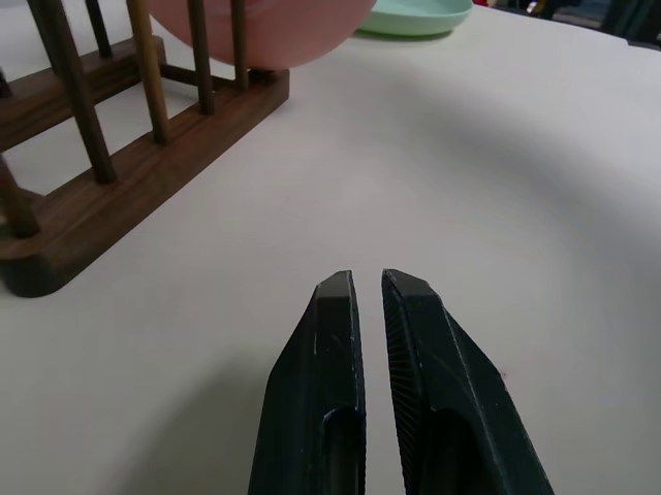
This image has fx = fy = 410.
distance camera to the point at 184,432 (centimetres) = 12.0
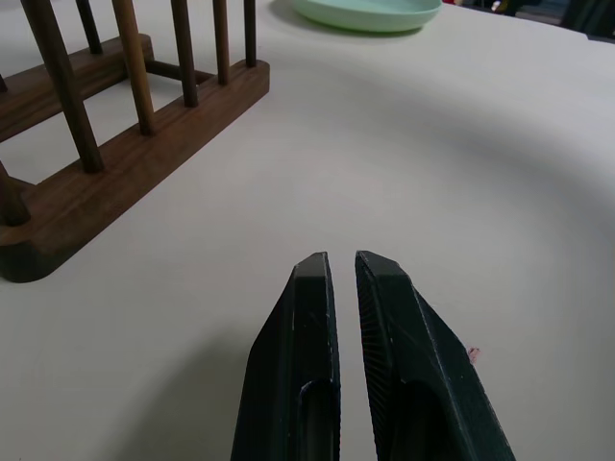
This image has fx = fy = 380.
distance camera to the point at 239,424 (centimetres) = 5.7
